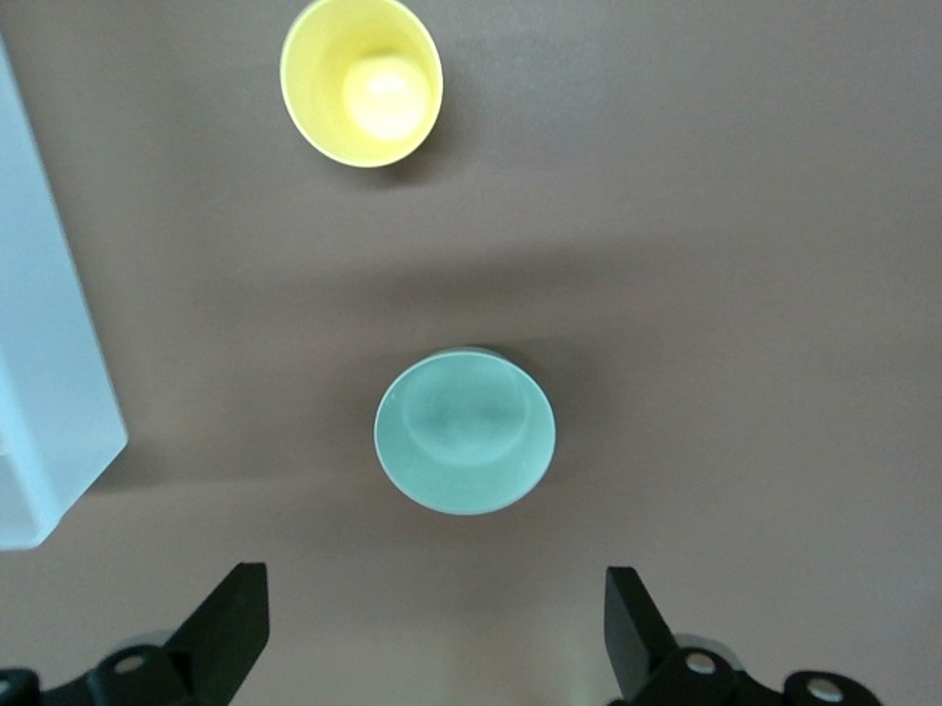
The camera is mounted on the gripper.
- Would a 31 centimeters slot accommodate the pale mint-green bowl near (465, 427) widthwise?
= yep
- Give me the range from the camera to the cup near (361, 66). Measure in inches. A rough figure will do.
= 13
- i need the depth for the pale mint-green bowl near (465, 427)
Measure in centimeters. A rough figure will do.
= 42
